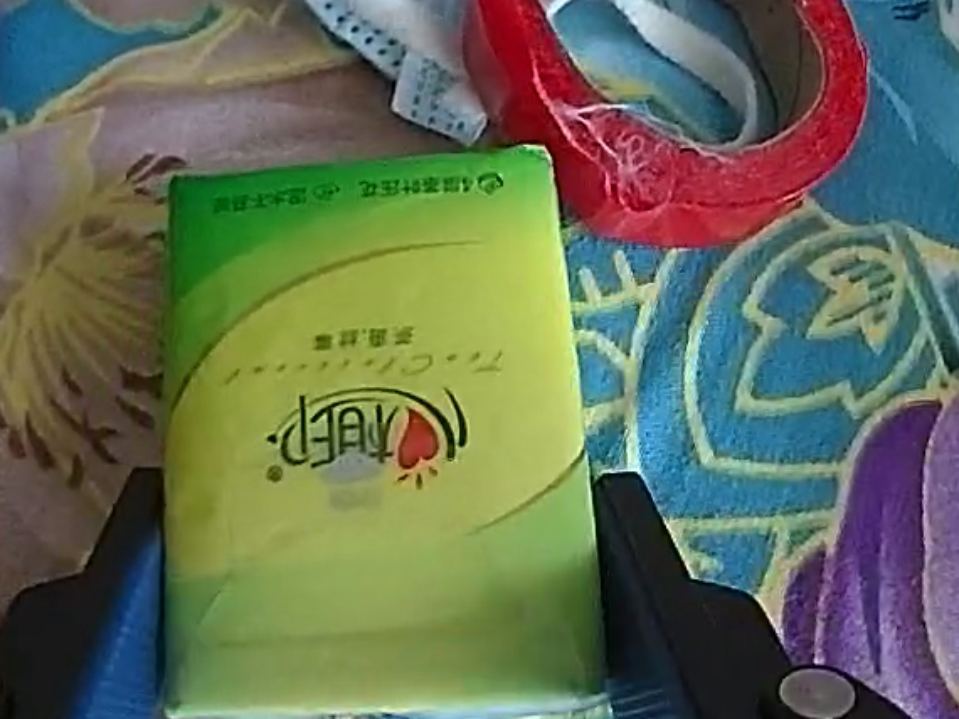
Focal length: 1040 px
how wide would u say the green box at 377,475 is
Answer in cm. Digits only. 4.4
